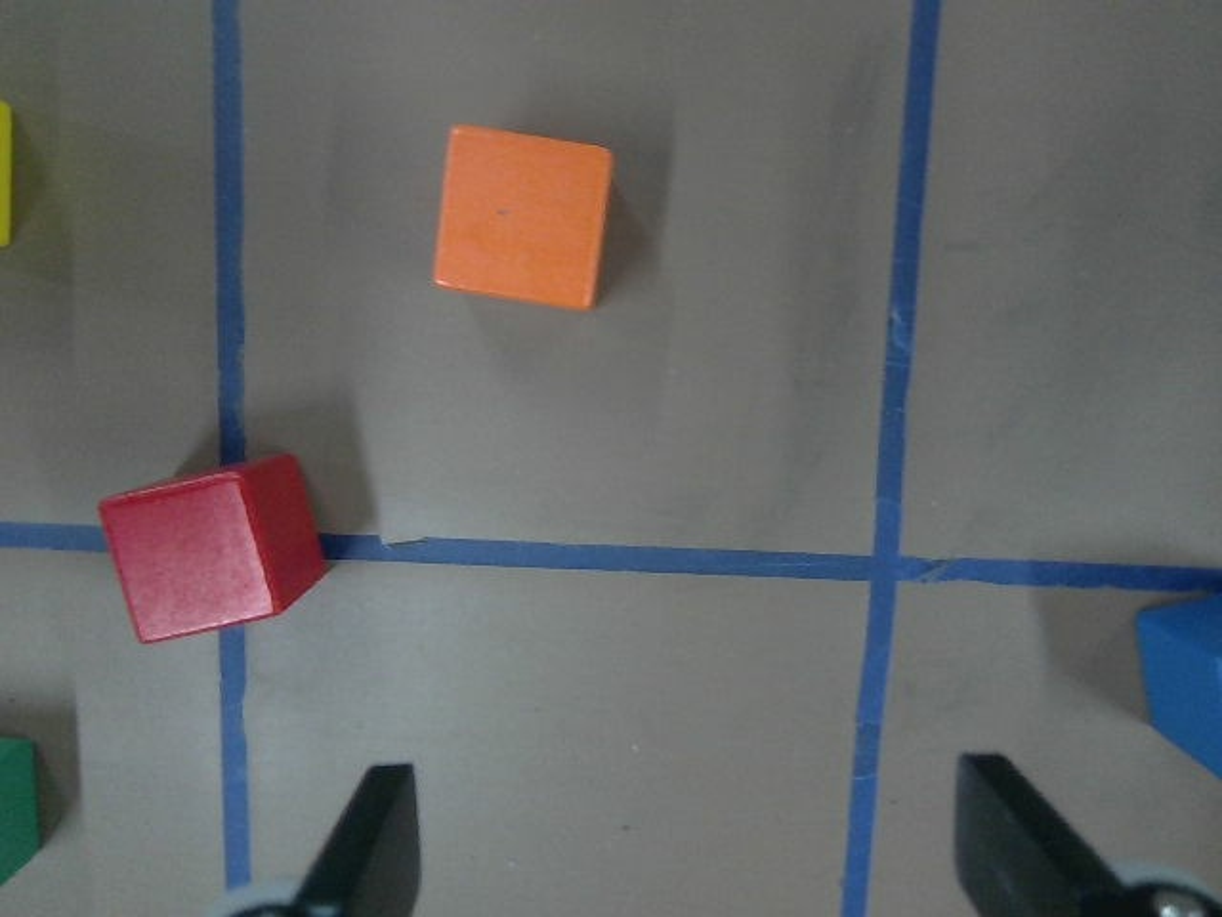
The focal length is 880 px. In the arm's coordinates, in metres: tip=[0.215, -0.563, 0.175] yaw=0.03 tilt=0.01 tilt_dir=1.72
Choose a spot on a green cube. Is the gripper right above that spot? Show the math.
Green cube: at (20, 784)
Going straight down, the gripper lands at: (649, 572)
Offset right in the image ≈ -0.242 m
Offset up in the image ≈ -0.078 m
Image right, in the arm's axes = (cos(yaw), sin(yaw)) = (cos(0.03), sin(0.03)) = (1.000, 0.030)
Image up, in the arm's axes = (-sin(yaw), cos(yaw)) = (-0.030, 1.000)
Move = offset right * image right + offset up * image up = -0.242 * (1.000, 0.030) + (-0.078) * (-0.030, 1.000) = (-0.240, -0.085) m
Goal = tip + move = (0.215, -0.563) + (-0.240, -0.085) = (-0.025, -0.648) m
Length of the move = sqrt((-0.240)^2 + (-0.085)^2) = 0.255 m
Lined up (within 0.02 m)? 0.255 >= 0.02, so no
